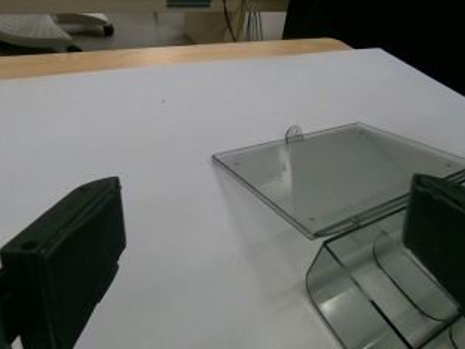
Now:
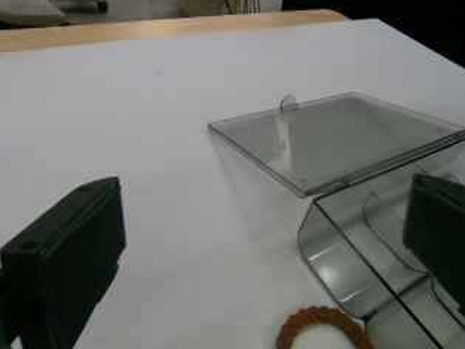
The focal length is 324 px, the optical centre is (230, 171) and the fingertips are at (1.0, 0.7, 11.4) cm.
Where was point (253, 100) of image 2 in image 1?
[257, 130]
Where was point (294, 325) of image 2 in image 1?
out of view
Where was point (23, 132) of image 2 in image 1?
[22, 162]
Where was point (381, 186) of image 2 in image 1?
[392, 224]
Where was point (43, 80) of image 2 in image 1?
[46, 108]
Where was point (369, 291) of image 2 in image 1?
[382, 342]
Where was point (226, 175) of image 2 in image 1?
[230, 210]
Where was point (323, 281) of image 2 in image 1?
[333, 329]
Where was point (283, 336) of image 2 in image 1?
out of view
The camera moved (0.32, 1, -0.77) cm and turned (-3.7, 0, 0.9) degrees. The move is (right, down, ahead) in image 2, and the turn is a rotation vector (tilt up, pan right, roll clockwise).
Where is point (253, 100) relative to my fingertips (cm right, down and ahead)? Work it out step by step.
Match in image 1: (257, 130)
Lens distortion: small
With the camera's turn undone = (257, 130) rotated by (3.7, 0, -0.9) degrees = (256, 108)
Parallax in y = 108 - 100 = 8 px, too small to triangulate
Depth ≈ 32.1 cm
Right of the camera = (x - centre x) * depth / focal length = (253 - 230) * 32.1 / 324 = 2.3 cm
Down from the camera = (y - centre y) * depth / focal length = (100 - 171) * 32.1 / 324 = -7.0 cm
Offset = (right, down, depth) - fingertips = (2.3, -7.0, 32.1) - (1.0, 0.7, 11.4) = (1.3, -7.7, 20.7) cm
Between the fingers? no
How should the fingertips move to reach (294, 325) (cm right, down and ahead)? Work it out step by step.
Match in image 1: out of view, so can't triangulate
Depth ≈ 16.8 cm
Right of the camera = (x - centre x) * depth / focal length = (294 - 230) * 16.8 / 324 = 3.3 cm
Down from the camera = (y - centre y) * depth / focal length = (325 - 171) * 16.8 / 324 = 8.0 cm
Offset = (right, down, depth) - fingertips = (3.3, 8.0, 16.8) - (1.0, 0.7, 11.4) = (2.3, 7.3, 5.4) cm
Between the fingers? no
